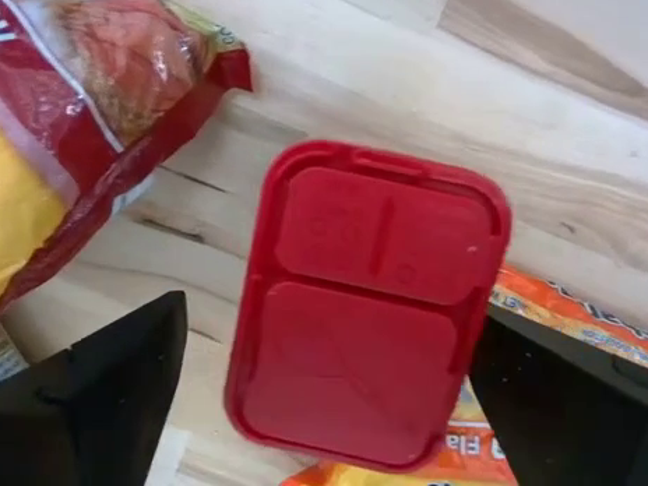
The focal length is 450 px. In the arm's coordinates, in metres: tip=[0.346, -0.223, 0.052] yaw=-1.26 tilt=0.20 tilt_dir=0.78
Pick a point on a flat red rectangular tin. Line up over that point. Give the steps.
Flat red rectangular tin: pixel (366, 305)
Spot straight below the gripper: (325, 313)
Gap right in the picture ≈ 0.007 m
Gap up in the picture ≈ 0.009 m
Picture right, in the arm's axes = (cos(yaw), sin(yaw)) = (cos(-1.26), sin(-1.26)) = (0.306, -0.952)
Picture up, in the arm's axes = (-sin(yaw), cos(yaw)) = (0.952, 0.306)
Move = gap right · picture right + gap up · picture up = 0.007 · (0.306, -0.952) + 0.009 · (0.952, 0.306) = (0.011, -0.004) m
New position = tip + move = (0.346, -0.223) + (0.011, -0.004) = (0.357, -0.227) m
Length of the move = √(0.011² + (-0.004)²) = 0.012 m
Lined up before moving (within 0.02 m)? 0.012 < 0.02, so yes
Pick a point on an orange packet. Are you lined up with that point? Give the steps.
Orange packet: pixel (476, 460)
Spot straight below the gripper: (325, 313)
Gap right in the picture ≈ 0.053 m
Gap up in the picture ≈ -0.064 m
Picture right, in the arm's axes = (cos(yaw), sin(yaw)) = (cos(-1.26), sin(-1.26)) = (0.306, -0.952)
Picture up, in the arm's axes = (-sin(yaw), cos(yaw)) = (0.952, 0.306)
Move = gap right · picture right + gap up · picture up = 0.053 · (0.306, -0.952) + (-0.064) · (0.952, 0.306) = (-0.045, -0.070) m
New position = tip + move = (0.346, -0.223) + (-0.045, -0.070) = (0.301, -0.293) m
Length of the move = √((-0.045)² + (-0.070)²) = 0.083 m
Lined up (within 0.02 m)? 0.083 ≥ 0.02, so no
